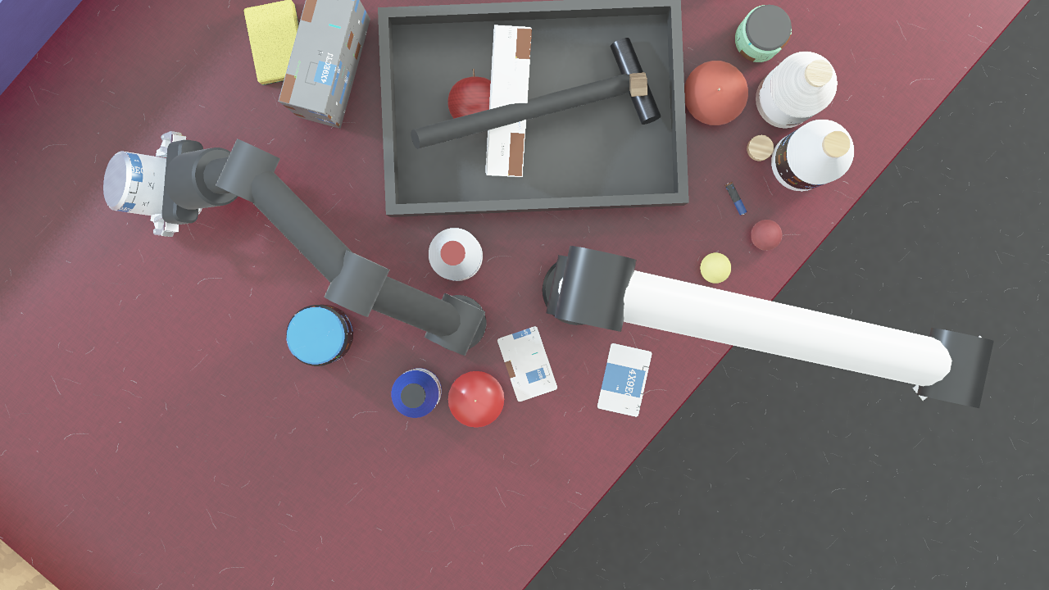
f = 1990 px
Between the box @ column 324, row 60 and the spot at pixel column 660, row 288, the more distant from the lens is the box @ column 324, row 60.
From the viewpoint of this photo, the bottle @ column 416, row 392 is 8.0 feet away.
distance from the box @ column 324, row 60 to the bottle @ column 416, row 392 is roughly 1.4 feet
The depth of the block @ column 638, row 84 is 8.2 feet.
